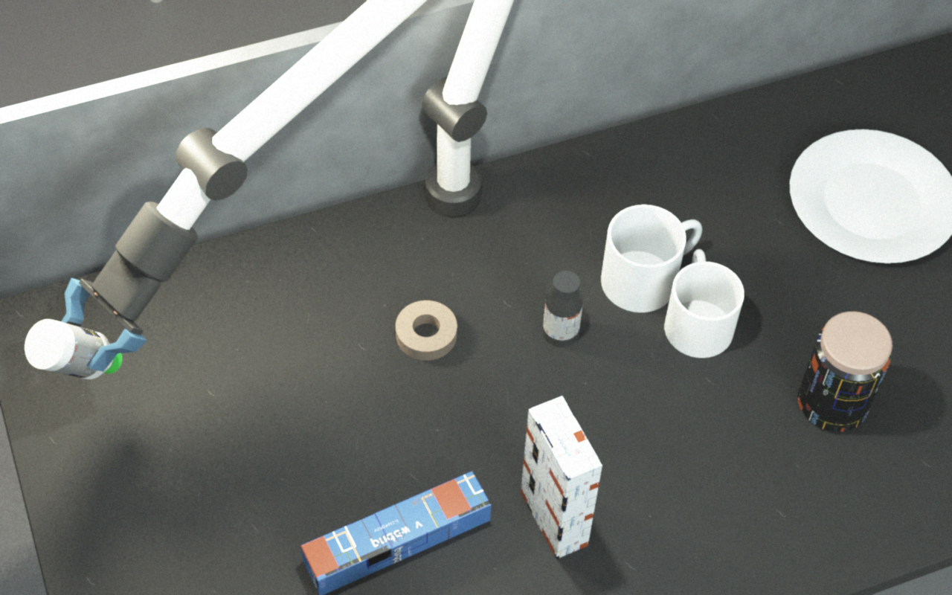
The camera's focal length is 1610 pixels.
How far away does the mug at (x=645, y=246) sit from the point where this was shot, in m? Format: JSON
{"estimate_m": 1.93}
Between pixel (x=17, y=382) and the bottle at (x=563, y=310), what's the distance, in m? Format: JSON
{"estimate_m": 0.62}
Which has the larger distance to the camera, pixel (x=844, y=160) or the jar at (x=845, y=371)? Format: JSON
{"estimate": "pixel (x=844, y=160)"}
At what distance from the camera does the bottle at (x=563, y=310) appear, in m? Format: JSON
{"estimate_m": 1.81}
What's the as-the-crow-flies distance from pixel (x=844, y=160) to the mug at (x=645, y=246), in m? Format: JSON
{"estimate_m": 0.30}
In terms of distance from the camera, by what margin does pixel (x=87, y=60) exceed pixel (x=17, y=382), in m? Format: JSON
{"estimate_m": 1.15}
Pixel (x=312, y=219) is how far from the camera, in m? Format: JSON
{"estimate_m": 1.97}
